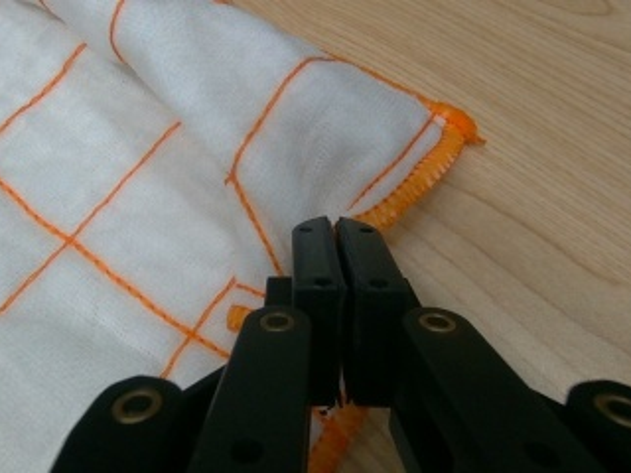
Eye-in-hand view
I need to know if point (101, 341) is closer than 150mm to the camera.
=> Yes.
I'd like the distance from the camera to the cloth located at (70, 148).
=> 127mm.
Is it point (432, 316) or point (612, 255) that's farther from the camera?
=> Point (612, 255).
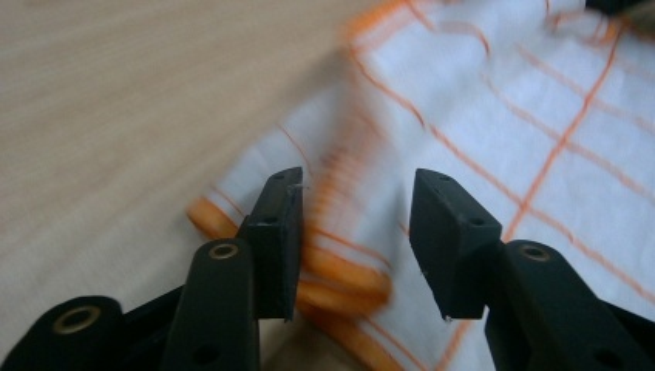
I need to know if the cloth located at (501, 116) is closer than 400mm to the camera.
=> Yes.
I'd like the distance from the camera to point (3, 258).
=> 98mm.
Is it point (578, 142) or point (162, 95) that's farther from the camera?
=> Point (578, 142).
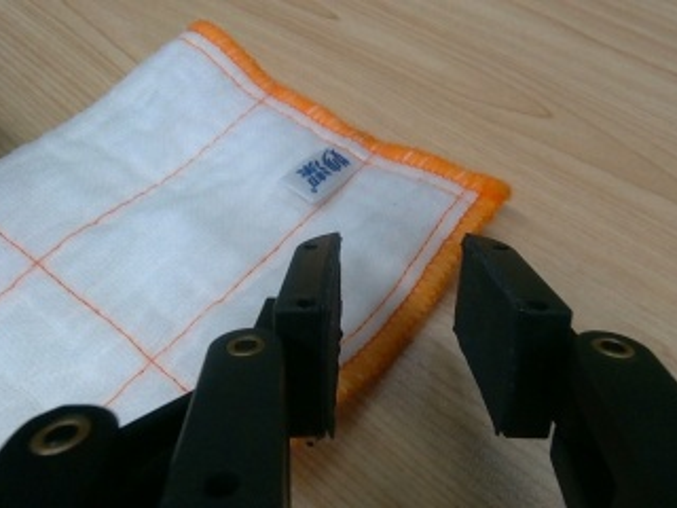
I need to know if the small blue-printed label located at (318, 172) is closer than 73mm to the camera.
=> No.
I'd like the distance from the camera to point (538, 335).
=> 70mm.
